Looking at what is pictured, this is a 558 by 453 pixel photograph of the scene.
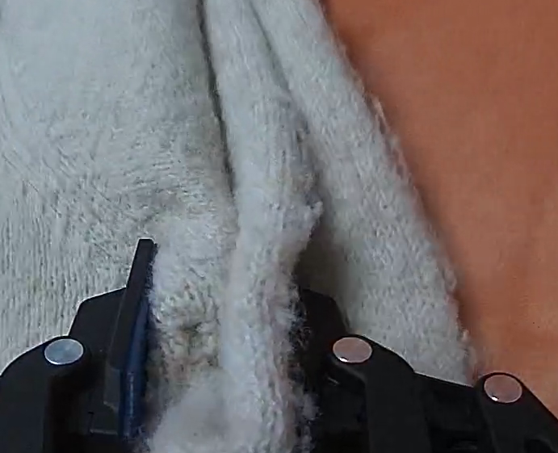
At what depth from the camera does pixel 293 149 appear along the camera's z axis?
0.387 ft

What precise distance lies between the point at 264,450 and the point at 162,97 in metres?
0.092

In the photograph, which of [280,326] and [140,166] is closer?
[280,326]

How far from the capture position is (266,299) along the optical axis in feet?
0.318

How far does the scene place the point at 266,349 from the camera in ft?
0.295

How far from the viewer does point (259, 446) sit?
0.263 ft

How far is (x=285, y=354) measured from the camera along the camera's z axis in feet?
0.297

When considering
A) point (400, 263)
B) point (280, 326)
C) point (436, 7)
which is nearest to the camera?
point (280, 326)

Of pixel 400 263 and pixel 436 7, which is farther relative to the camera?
pixel 436 7

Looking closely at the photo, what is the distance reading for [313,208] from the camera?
4.47 inches

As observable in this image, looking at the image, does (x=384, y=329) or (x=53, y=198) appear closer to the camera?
(x=384, y=329)

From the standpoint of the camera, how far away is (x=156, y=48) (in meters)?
0.133

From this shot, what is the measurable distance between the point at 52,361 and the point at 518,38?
0.465ft

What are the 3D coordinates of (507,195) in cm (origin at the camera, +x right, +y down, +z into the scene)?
(5.9, -0.6, 11.9)

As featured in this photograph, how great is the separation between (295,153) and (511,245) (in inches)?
2.33

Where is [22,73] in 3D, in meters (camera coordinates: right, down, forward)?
(-0.095, -0.055, 0.162)

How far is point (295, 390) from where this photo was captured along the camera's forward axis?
0.283 feet

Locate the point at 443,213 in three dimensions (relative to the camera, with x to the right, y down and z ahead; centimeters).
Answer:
(4.3, -0.2, 12.6)

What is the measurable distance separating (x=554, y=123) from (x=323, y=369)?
87 mm

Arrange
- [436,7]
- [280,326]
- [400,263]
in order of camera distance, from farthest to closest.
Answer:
[436,7]
[400,263]
[280,326]

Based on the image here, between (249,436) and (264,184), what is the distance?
0.056m

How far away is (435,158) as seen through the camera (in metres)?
0.131
